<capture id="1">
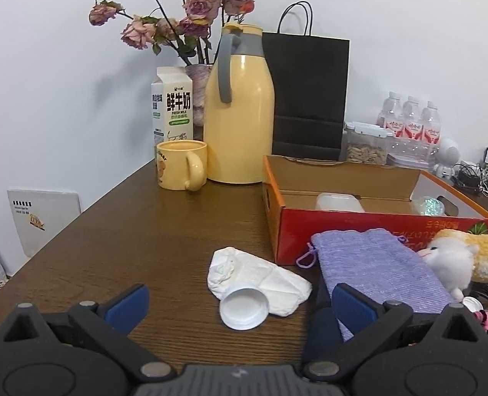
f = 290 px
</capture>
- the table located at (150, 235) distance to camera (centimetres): 36.1
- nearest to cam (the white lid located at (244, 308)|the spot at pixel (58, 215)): white lid located at (244, 308)
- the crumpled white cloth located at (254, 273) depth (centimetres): 27.9
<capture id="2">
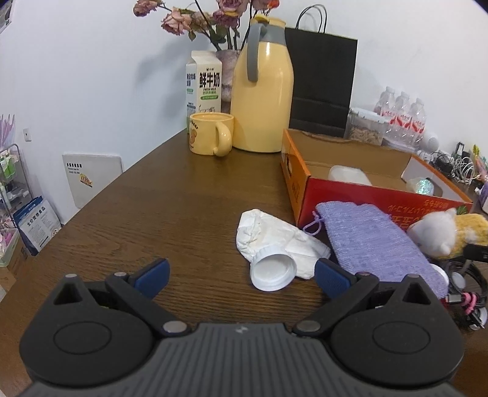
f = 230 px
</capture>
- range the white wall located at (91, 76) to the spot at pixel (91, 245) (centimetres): 86.1
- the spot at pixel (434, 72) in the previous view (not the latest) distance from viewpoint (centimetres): 63.7
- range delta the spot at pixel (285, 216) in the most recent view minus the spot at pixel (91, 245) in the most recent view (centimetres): 7.7
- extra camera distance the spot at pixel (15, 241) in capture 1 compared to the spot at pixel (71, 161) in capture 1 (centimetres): 16.9
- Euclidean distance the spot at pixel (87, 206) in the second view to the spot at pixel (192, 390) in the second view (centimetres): 33.6
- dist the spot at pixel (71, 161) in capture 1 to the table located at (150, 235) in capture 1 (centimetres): 69.9
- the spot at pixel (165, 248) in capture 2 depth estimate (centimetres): 23.3
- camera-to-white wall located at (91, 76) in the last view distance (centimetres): 67.5
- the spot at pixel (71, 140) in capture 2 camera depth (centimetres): 84.3
